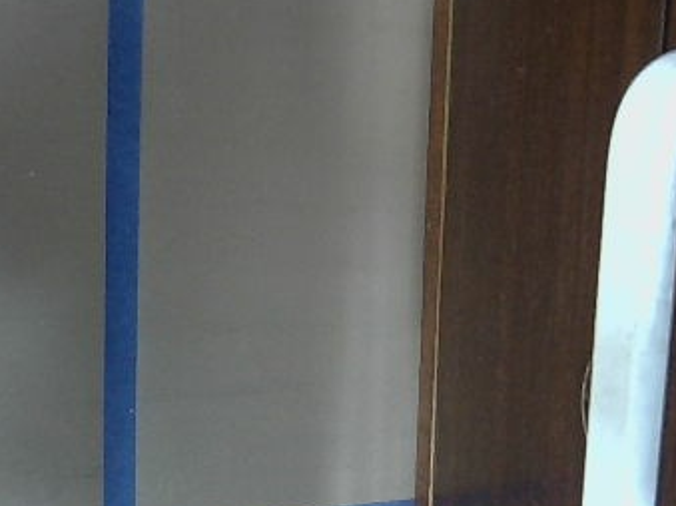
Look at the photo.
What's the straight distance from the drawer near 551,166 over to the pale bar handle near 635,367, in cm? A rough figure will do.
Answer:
~10 centimeters
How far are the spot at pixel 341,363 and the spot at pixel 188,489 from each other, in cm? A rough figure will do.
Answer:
~7 centimeters
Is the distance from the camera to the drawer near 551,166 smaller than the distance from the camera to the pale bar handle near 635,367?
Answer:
No
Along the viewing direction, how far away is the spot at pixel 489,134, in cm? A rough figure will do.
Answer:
~28 centimeters
